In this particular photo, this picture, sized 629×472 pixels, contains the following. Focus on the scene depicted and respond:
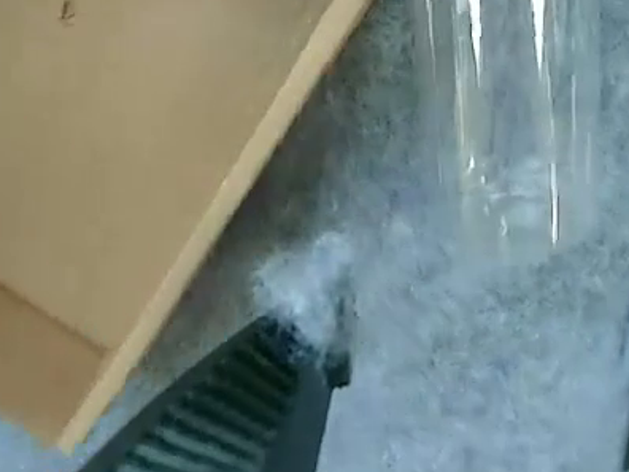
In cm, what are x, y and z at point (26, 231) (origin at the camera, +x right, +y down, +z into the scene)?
(-8.8, -0.2, 22.9)

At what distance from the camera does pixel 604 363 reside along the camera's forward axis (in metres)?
0.207

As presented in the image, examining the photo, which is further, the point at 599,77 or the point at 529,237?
the point at 529,237

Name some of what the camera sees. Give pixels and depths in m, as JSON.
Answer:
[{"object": "cardboard box", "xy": [80, 96], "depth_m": 0.208}]

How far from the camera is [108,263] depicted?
0.227 meters

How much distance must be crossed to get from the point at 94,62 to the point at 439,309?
0.120 meters

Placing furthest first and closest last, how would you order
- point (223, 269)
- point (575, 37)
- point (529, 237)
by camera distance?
point (223, 269) → point (529, 237) → point (575, 37)

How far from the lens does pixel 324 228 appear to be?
0.688 feet

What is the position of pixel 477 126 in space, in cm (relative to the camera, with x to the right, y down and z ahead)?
(4.4, -2.9, 18.8)

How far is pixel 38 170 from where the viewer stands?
0.220 meters

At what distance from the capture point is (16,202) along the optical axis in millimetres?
226

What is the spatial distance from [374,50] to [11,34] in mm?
102

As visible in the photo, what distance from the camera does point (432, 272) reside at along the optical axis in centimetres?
20.8

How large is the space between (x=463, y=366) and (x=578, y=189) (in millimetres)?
65

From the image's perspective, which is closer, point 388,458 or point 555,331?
point 555,331

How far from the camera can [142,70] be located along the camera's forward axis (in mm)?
201

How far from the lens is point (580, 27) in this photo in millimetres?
172

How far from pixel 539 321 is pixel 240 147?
0.100m
